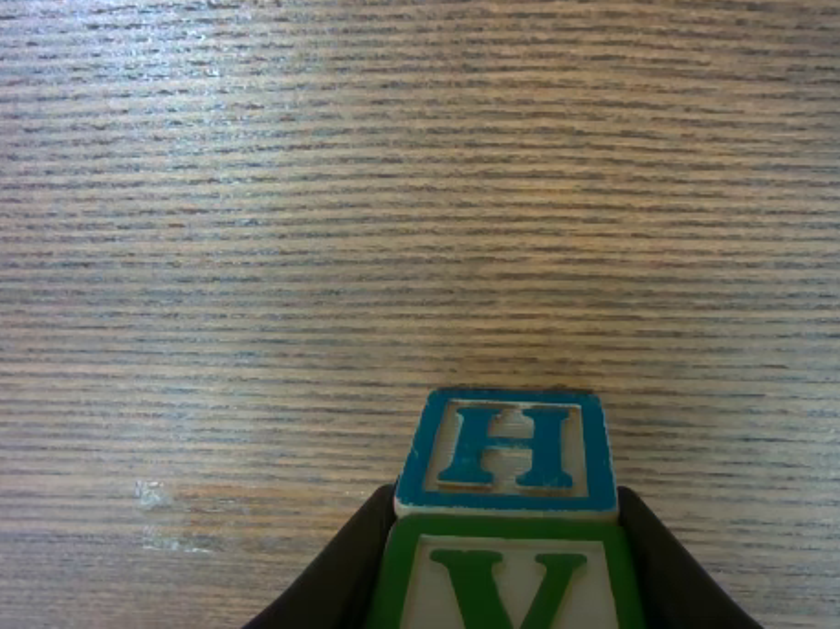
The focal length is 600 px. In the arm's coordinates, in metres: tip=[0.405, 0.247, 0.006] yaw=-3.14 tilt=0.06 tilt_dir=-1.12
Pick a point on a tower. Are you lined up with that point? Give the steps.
Tower: at (507, 472)
Where the gripper would land: (509, 453)
Error right in the picture ≈ 0.000 m
Error up in the picture ≈ 0.014 m, ignoring height (the point only appears below the landing spot because of the viewpoint)
Picture right, in the arm's axes = (cos(yaw), sin(yaw)) = (cos(-3.14), sin(-3.14)) = (-1.000, -0.002)
Picture up, in the arm's axes = (-sin(yaw), cos(yaw)) = (0.002, -1.000)
Move = error right × picture right + error up × picture up = 0.000 × (-1.000, -0.002) + 0.014 × (0.002, -1.000) = (0.000, -0.014) m
Target = tip + move = (0.405, 0.247) + (0.000, -0.014) = (0.405, 0.233) m
Distance to move = √(0.000² + (-0.014)²) = 0.014 m
Lined up (within 0.02 m)? 0.014 < 0.02, so yes
